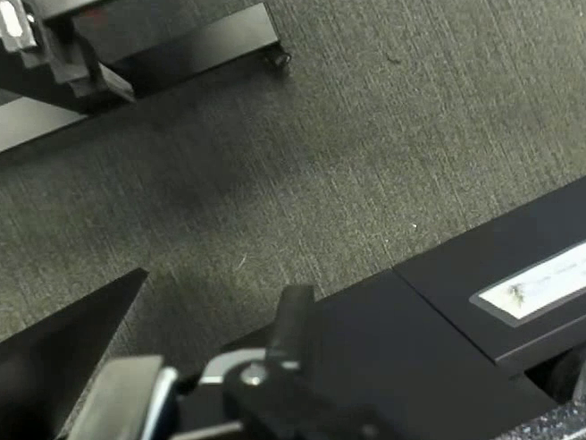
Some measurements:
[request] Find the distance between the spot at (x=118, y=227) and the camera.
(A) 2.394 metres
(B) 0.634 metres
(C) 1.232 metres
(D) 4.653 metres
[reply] C
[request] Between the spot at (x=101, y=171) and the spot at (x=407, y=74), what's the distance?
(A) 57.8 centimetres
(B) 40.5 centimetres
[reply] A
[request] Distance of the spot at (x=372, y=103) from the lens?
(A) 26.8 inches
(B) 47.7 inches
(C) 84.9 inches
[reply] B
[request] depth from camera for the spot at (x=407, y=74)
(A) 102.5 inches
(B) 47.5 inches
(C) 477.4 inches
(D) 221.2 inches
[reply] B
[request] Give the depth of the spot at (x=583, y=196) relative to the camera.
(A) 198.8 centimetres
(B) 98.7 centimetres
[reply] B
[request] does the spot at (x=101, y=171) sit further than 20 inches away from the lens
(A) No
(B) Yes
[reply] B
